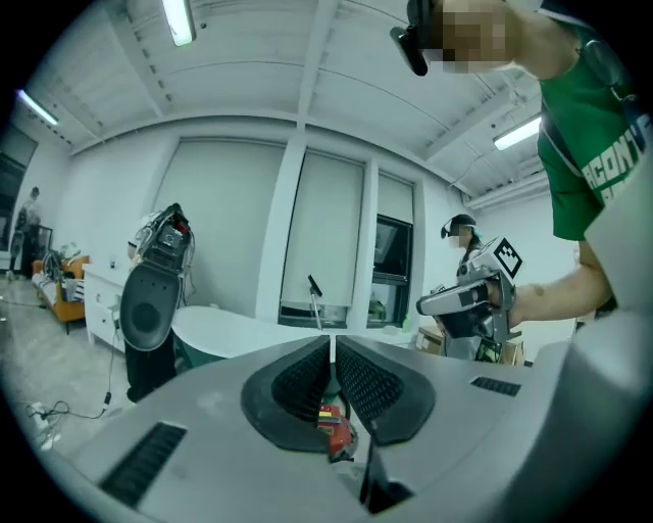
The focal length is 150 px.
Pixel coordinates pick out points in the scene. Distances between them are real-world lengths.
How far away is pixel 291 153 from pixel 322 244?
1.094m

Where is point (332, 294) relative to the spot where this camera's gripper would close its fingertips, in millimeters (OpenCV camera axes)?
(33, 319, 1568)

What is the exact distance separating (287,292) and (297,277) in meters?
0.193

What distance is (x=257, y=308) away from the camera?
4.330 ft

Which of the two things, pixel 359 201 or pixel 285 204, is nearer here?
pixel 285 204

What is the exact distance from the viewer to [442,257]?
1.890 m

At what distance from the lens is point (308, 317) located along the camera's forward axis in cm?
166.6

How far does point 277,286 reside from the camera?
1.385 metres

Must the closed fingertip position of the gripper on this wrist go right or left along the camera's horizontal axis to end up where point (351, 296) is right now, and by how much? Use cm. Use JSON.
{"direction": "right", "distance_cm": 25.6}

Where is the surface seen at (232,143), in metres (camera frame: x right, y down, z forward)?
(-1.219, -1.490, 1.495)

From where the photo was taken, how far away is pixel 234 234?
1.480 metres

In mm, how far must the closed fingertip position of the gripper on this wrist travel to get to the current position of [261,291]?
1399

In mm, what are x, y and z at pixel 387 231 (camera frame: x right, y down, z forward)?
(799, -402, 2009)

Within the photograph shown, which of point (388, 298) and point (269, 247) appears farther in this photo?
point (388, 298)

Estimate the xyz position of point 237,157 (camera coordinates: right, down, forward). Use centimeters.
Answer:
(-110.1, -124.8, 151.1)

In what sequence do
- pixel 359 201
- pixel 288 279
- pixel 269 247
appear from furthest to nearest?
pixel 359 201, pixel 288 279, pixel 269 247

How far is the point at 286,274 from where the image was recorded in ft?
5.182

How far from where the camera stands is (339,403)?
92.0 cm

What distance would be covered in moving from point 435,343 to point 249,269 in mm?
2106

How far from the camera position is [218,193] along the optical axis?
144.8cm

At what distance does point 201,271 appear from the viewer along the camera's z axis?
1368 mm

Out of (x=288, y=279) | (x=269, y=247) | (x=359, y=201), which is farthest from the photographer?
(x=359, y=201)

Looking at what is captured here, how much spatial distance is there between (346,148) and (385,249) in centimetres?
139.2

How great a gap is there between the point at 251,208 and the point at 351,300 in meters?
1.513

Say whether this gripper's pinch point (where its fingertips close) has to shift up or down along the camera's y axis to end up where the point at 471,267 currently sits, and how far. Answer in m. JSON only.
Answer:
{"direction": "up", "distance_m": 0.043}

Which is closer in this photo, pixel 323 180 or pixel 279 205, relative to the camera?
pixel 279 205

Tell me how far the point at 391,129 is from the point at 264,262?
7.074ft
